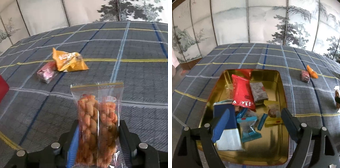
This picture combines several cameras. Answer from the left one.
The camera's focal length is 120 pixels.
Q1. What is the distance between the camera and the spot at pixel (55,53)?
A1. 23.7 centimetres

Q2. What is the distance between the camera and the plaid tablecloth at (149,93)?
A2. 15.5 centimetres

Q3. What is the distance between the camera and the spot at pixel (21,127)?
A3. 16.9 centimetres

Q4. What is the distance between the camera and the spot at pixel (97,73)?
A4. 21.9 centimetres

